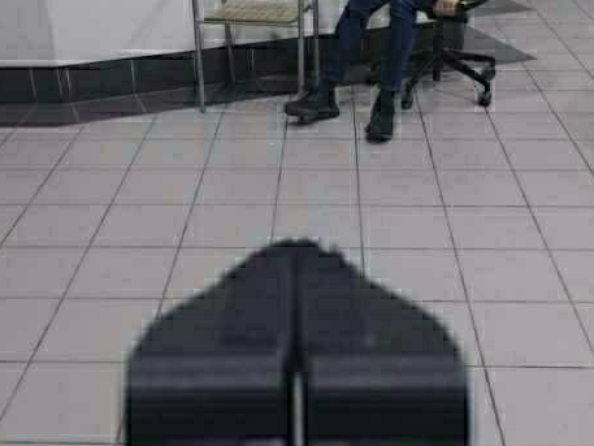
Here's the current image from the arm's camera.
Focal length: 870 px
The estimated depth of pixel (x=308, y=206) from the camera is 8.7 feet.
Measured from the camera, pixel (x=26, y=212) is 8.8 feet away.
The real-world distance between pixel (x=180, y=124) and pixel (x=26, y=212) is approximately 2.5 feet.
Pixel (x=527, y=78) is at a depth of 11.7 feet.
